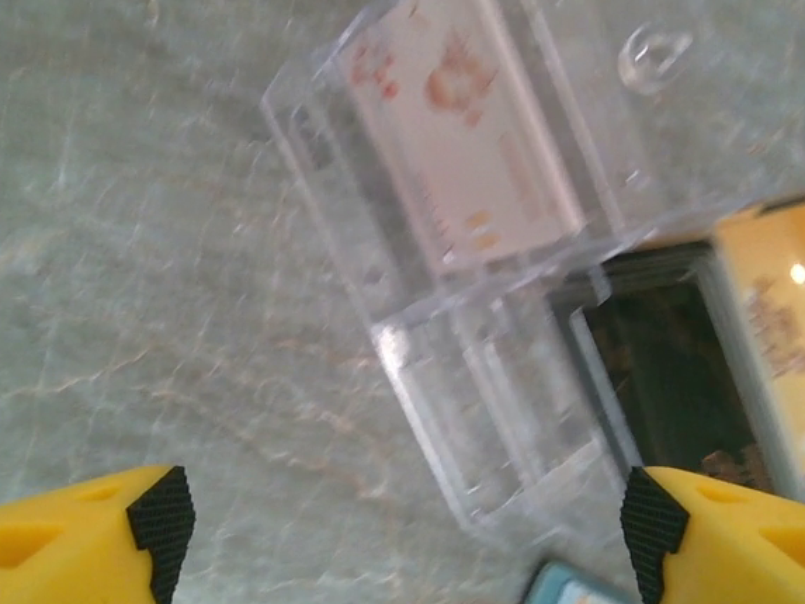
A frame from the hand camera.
Turn the picture a quarter turn clockwise: would the black card seen at (666,371) be below or above the white-and-pink card seen at (448,132)?
(A) above
(B) below
(B)
Turned upside down by a half turn, would the image show the black card seen at (666,371) in its right half?
(A) no
(B) yes
(A)
Which side border of the image, right or left, has less space between it and the orange card seen at (786,329)?
(A) right
(B) left
(A)
Pick the item nearer the photo's right edge: the white-and-pink card seen at (448,132) or the orange card seen at (786,329)?
(A) the orange card
(B) the white-and-pink card
(A)
